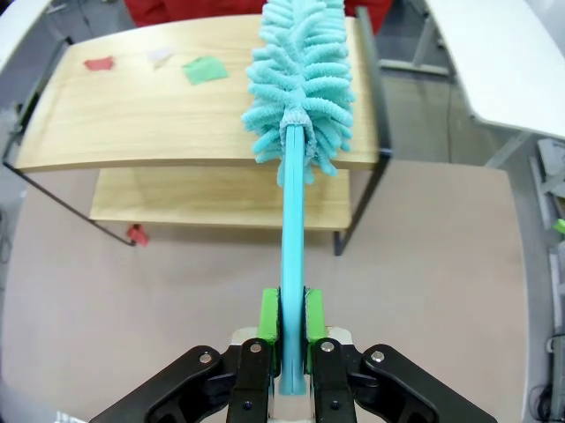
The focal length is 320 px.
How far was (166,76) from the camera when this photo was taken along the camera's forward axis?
29.2cm

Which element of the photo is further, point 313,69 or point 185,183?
point 185,183

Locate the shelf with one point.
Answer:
[132, 132]

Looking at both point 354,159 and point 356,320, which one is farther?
point 356,320

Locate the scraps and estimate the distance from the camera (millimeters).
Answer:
[206,70], 291 millimeters

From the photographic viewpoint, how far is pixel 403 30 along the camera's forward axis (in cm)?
199.9

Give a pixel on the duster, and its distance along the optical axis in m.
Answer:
(298, 88), 0.170 m

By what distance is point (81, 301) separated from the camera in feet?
1.798

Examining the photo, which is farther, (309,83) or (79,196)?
(79,196)

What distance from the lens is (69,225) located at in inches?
23.75

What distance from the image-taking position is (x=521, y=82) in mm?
724

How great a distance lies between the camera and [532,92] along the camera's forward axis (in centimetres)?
71.2

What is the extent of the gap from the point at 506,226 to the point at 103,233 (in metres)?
0.851

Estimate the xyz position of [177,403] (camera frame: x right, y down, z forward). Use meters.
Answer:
(-0.033, 0.055, 0.079)

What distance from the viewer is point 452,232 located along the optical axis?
1.898ft

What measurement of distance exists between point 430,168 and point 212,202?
1.484 feet

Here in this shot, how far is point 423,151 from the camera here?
1.615 metres

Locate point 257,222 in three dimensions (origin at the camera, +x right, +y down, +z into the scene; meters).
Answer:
(-0.042, 0.007, 0.425)

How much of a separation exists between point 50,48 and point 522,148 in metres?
3.967

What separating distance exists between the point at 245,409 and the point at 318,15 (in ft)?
0.720
